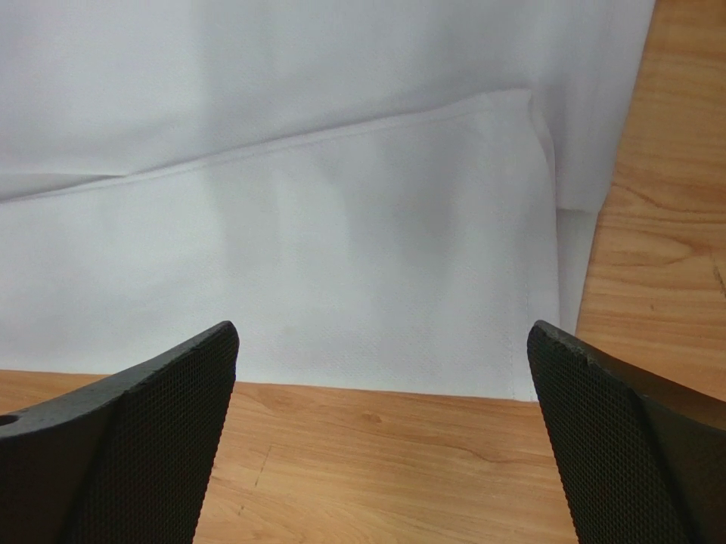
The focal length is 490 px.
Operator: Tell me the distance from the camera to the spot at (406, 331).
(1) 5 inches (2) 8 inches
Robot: (2) 8 inches
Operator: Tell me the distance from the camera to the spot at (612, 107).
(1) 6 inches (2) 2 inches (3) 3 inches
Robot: (1) 6 inches
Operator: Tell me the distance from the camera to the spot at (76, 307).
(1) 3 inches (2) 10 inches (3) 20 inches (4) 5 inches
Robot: (2) 10 inches
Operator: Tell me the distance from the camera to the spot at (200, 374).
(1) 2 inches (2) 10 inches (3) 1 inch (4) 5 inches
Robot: (4) 5 inches
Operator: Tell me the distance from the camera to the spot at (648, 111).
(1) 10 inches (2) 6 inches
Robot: (2) 6 inches
